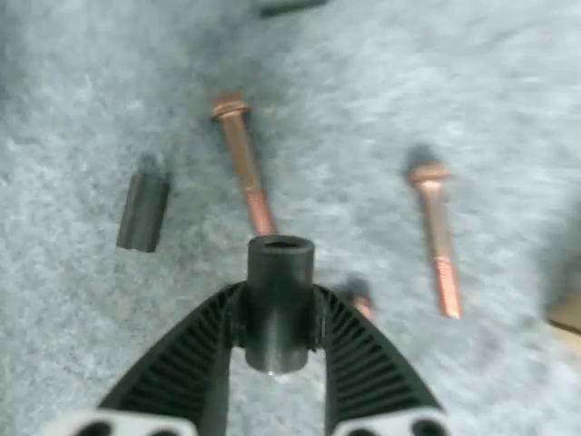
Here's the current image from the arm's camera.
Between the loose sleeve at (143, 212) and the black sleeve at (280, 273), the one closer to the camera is the black sleeve.
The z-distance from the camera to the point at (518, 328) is 19.6 cm.
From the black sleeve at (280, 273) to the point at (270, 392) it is 10.8 cm.
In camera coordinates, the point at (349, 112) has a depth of 20.0 cm.
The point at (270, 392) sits 19.7 cm from the camera.
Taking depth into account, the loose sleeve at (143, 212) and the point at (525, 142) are 18.4 cm apart.
